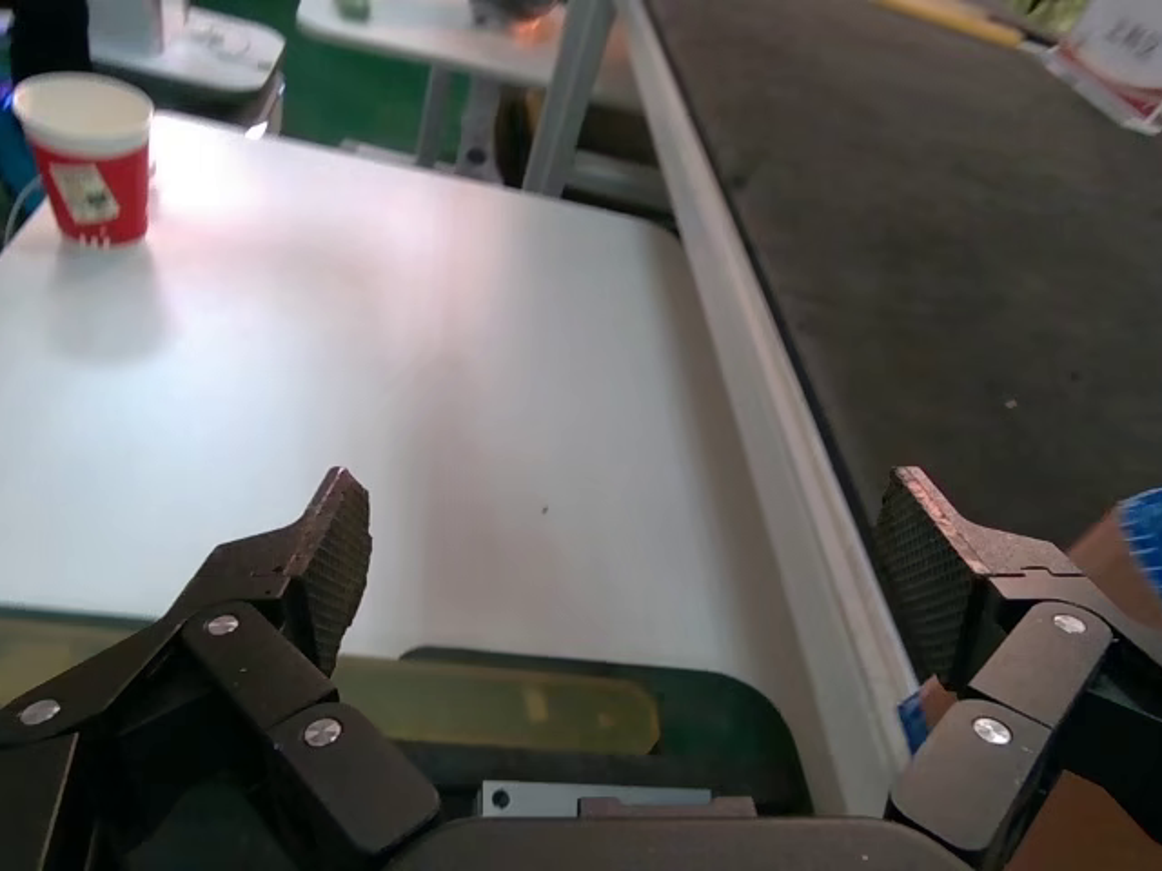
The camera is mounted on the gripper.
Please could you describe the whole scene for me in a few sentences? An open black gripper with textured fingertips reaches over a white tabletop, where a red cup with a pale label stands near the far left corner. A pale raised edge runs along the right side of the table, with a dark grey floor beyond it. More white surfaces, a metal post and a green floor area are visible in the background.
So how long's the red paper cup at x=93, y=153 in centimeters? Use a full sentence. The longest measurement of the red paper cup at x=93, y=153 is around 12.3 cm.
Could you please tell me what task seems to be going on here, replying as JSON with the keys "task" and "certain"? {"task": "The gripper is open and empty over a work surface, possibly about to approach an object, but no specific task is clear", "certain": false}
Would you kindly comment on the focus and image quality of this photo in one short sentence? The image is somewhat soft and grainy, with the background looking blurry.
